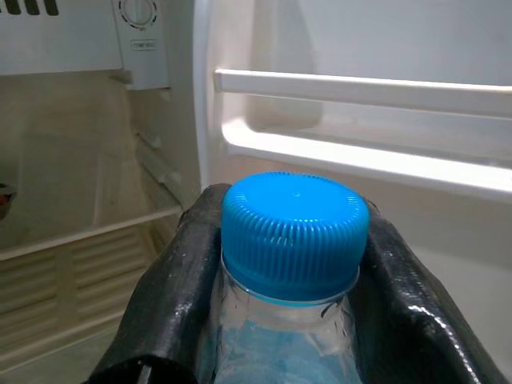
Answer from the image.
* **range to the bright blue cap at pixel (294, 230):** 6 centimeters
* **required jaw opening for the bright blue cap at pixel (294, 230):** 3 centimeters
